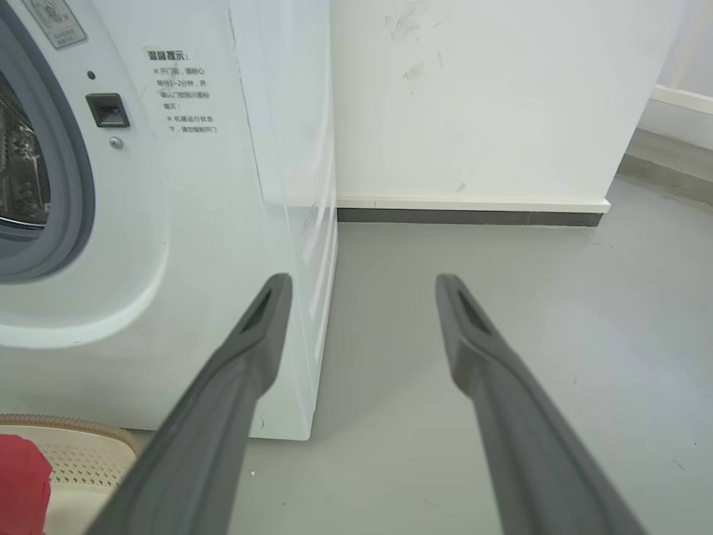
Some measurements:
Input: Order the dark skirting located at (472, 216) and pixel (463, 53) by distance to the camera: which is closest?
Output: pixel (463, 53)
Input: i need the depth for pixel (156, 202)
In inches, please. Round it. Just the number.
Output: 11
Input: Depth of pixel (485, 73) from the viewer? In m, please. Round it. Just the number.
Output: 0.74
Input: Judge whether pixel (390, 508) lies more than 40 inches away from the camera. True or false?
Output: False.
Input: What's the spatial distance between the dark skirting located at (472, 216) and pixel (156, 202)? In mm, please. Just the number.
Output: 823
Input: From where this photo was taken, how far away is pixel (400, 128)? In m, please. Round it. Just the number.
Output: 0.83
